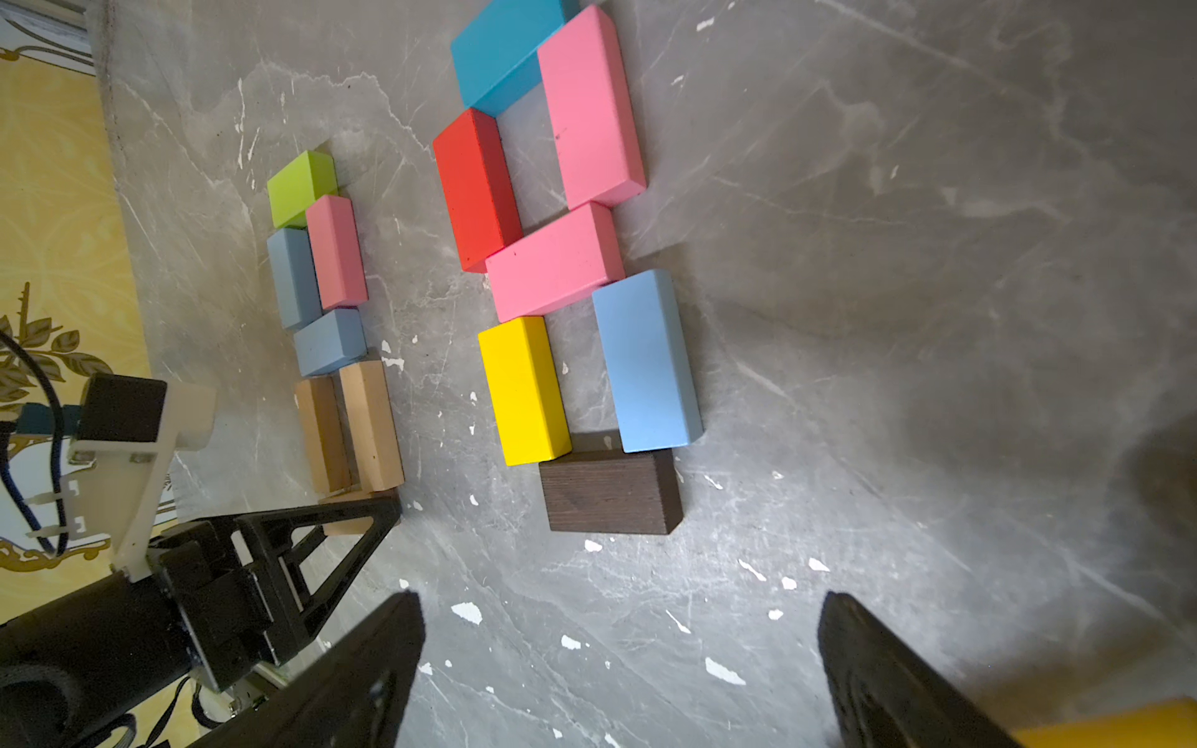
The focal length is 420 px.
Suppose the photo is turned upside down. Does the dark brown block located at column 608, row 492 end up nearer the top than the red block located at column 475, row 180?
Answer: yes
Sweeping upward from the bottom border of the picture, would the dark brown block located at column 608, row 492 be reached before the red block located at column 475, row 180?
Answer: yes
